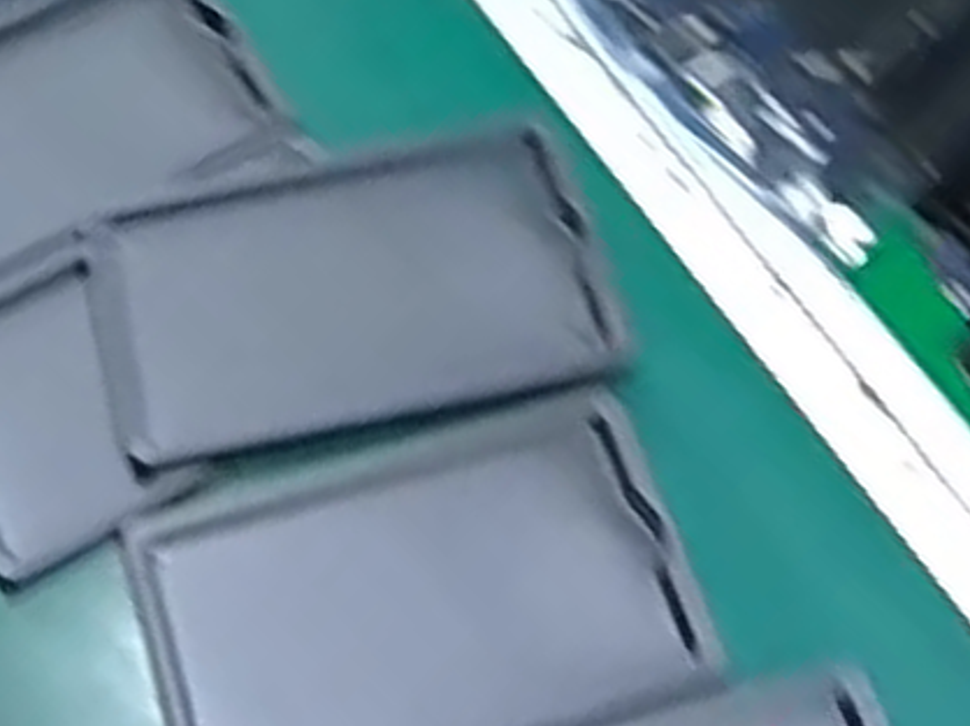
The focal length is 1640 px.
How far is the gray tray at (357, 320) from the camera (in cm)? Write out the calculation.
Endpoints: (101, 347), (592, 245)
Actual size ≈ 16.1 cm
Size in pixels = √((592 − 101)² + (347 − 245)²) = 501 px
Distance from the camera = focal length × actual size ÷ size in pixels = 1640 × 16.1 ÷ 501 = 52.7 cm
